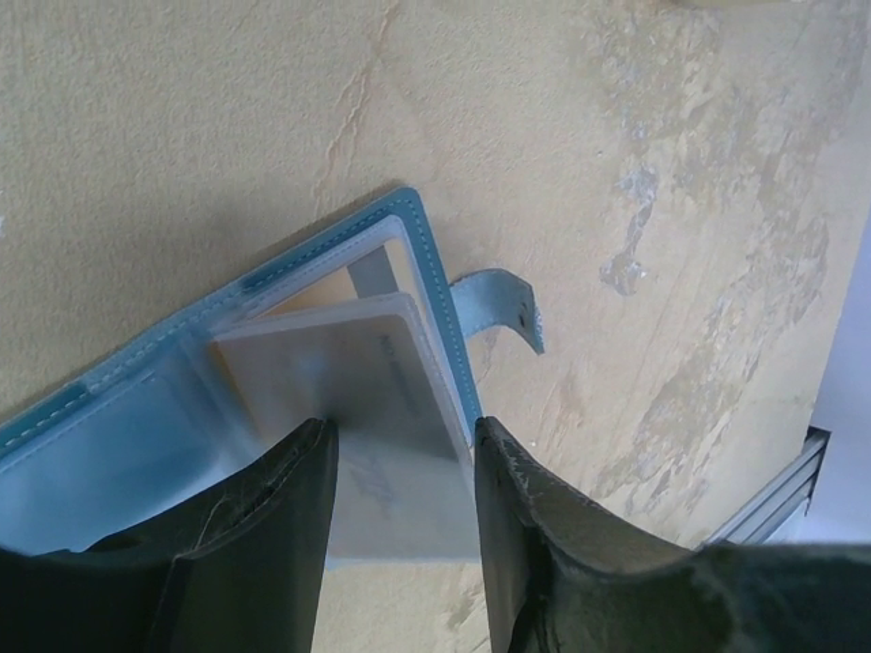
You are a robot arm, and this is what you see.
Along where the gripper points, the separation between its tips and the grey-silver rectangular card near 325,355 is 0.7 cm.
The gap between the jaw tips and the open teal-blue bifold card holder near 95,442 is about 7.2 cm.
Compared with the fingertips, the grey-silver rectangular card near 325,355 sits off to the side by 1.8 cm left.
